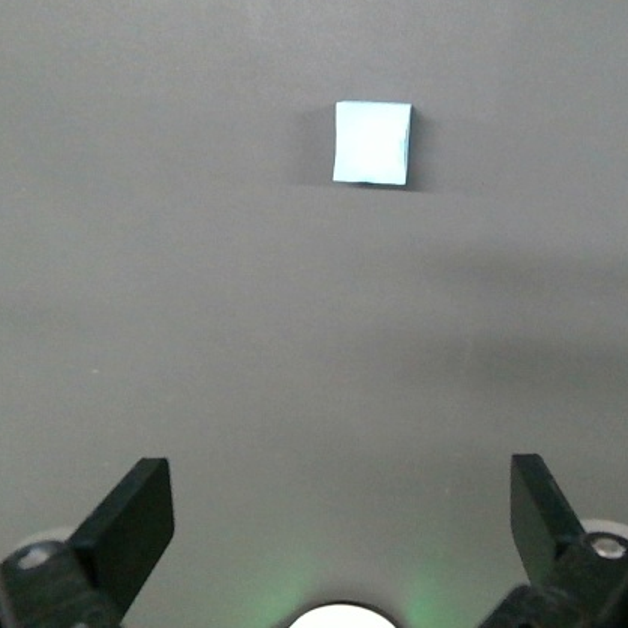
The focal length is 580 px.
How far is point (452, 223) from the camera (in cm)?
53.1
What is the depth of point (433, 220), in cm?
53.2
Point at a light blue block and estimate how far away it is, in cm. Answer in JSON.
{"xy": [370, 128], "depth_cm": 49.9}
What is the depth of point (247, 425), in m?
0.603
